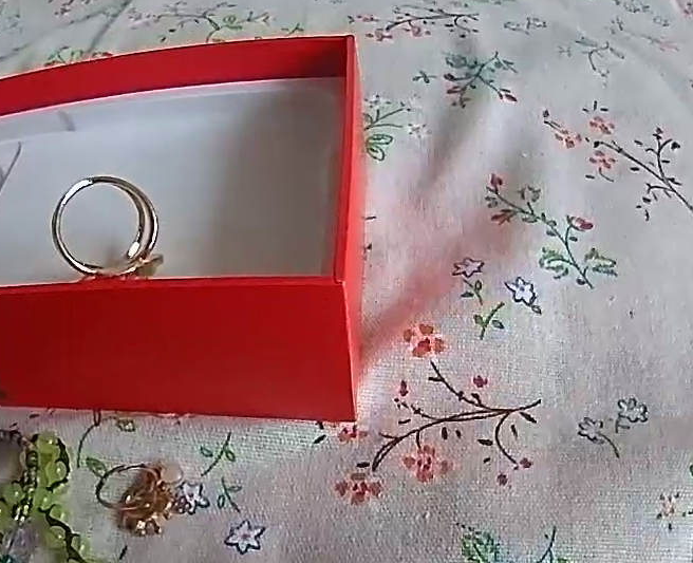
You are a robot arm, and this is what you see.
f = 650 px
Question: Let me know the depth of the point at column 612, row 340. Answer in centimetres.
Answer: 18.4 cm

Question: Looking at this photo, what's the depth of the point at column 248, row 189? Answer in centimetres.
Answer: 16.6 cm

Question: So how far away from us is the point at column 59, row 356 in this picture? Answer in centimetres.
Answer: 14.7 cm

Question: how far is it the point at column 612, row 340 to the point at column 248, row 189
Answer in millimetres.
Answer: 112 mm

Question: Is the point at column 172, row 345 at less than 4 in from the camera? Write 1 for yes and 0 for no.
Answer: 0

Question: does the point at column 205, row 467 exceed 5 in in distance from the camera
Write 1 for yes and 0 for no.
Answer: 1

